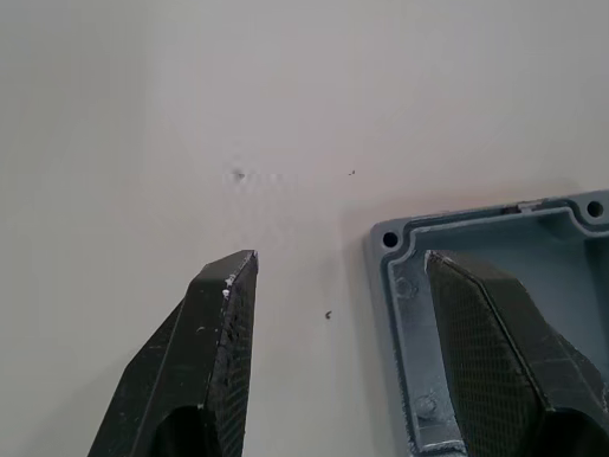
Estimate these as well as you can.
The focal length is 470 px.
Question: Order the spot at x=190, y=346 and the spot at x=308, y=311 by distance to the camera: which is closest?
Answer: the spot at x=190, y=346

Question: depth from camera for the spot at x=367, y=339
(in mm) A rough figure will do.
Answer: 133 millimetres

Question: Straight-line distance, the spot at x=234, y=230 to the spot at x=422, y=148? (in mm) A rough figure will do.
Answer: 61 millimetres

